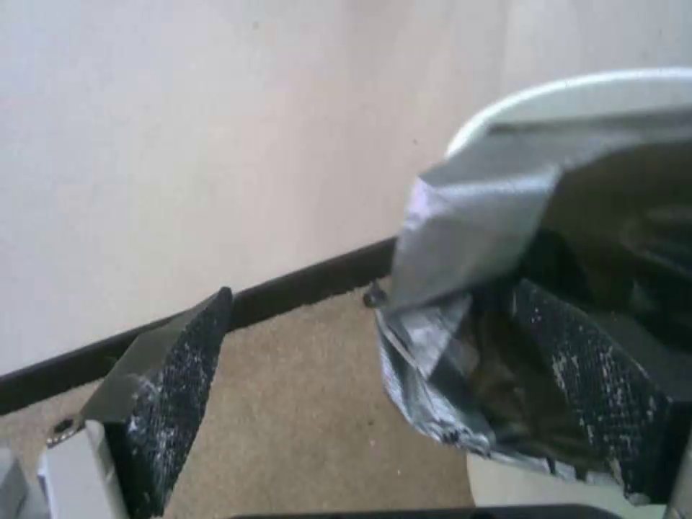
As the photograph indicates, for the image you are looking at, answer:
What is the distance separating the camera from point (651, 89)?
0.784 ft

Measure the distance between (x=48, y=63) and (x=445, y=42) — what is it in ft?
1.52

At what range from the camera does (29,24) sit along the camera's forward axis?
0.35m

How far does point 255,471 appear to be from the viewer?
1.383 feet

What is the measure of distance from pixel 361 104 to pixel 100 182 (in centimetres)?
34.4

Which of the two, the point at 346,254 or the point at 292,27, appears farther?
the point at 346,254

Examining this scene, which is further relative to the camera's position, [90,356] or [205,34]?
[90,356]

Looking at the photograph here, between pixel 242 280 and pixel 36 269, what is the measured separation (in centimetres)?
27.0

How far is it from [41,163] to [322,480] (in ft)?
1.44

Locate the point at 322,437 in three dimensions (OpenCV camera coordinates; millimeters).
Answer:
(-27, 162, 445)

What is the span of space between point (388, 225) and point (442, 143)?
5.02 inches

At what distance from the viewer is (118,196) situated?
1.501ft

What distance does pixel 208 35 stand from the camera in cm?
39.7

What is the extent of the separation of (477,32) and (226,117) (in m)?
0.34

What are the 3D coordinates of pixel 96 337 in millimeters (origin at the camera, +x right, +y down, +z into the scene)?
(-392, 85, 557)

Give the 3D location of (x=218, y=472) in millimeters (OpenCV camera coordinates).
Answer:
(-150, 185, 423)

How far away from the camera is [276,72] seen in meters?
0.43

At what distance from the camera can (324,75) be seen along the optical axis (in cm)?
45.2

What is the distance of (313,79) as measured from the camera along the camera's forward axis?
17.74 inches

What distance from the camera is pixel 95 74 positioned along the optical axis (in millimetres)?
388
